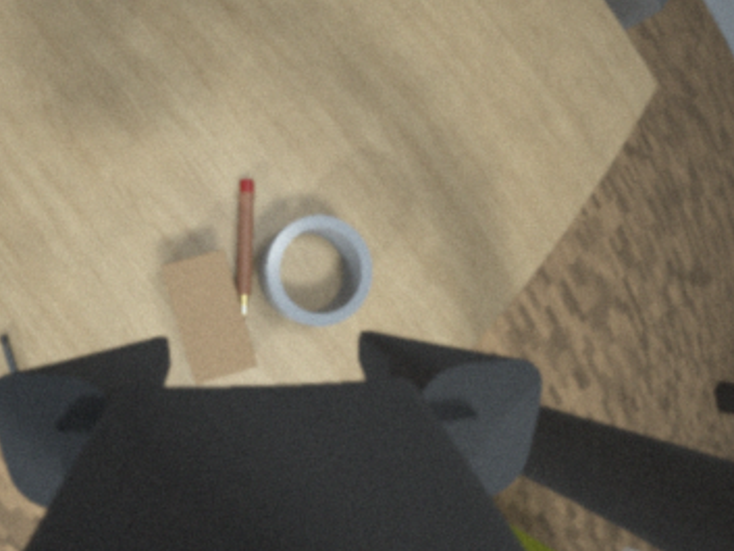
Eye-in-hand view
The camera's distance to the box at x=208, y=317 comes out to 0.370 m.
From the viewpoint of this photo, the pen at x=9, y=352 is 0.327 m away.
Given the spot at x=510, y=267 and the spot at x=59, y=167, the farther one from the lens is the spot at x=510, y=267.
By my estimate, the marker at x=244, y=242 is 0.412 m from the camera.
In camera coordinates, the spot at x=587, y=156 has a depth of 0.626 m.
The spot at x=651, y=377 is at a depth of 2.122 m.
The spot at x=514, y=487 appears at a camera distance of 1.727 m.
